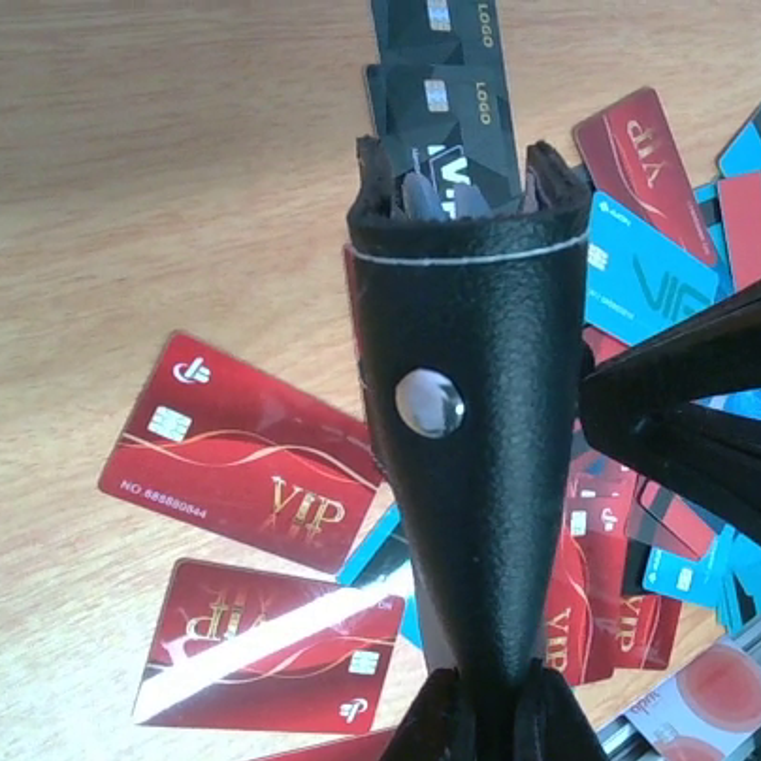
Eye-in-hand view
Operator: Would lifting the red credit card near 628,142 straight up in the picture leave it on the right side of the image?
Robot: Yes.
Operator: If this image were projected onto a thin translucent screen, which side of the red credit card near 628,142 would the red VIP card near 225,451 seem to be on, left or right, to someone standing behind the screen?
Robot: Right.
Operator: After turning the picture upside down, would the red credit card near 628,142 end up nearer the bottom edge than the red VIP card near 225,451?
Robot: Yes.
